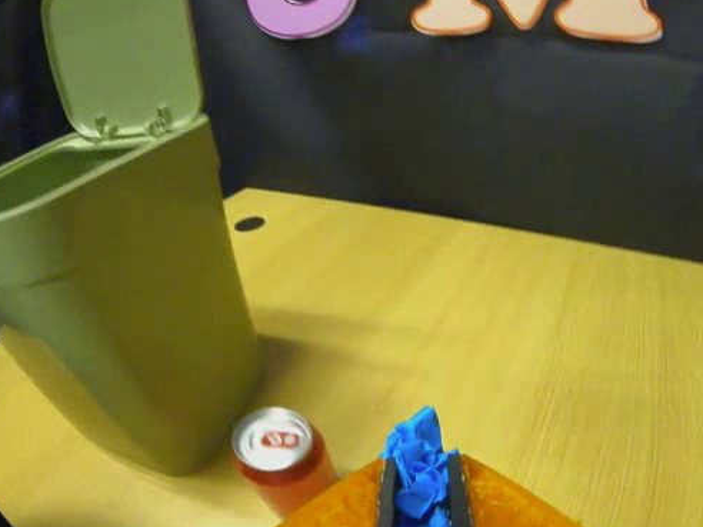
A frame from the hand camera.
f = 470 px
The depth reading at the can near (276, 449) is 26.1 cm.
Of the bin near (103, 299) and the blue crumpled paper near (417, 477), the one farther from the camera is the bin.
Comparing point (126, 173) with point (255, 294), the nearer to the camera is point (126, 173).
